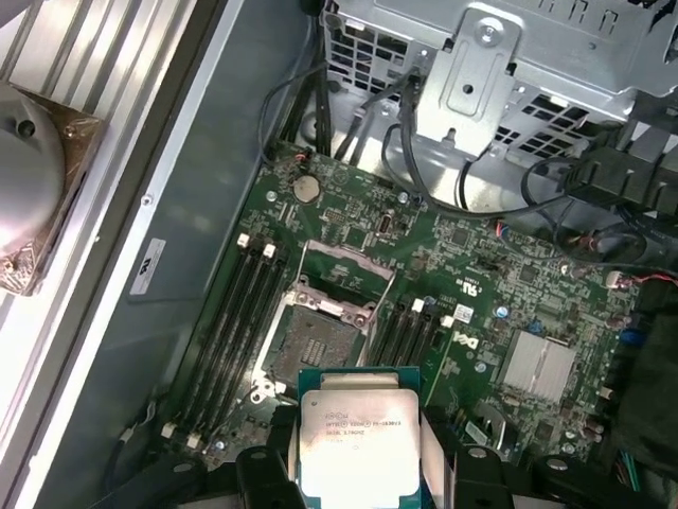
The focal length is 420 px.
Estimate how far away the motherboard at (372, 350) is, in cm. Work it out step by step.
Physical size ≈ 30.7 cm
Edges: (212, 288), (600, 438)
Size in pixels = √((600 - 212)² + (438 - 288)²) = 416 px
Distance = focal length × physical size / size in pixels = 420 × 30.7 / 416 = 31.0 cm
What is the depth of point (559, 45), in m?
0.246
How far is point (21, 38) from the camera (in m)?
0.357
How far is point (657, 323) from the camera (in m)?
0.286
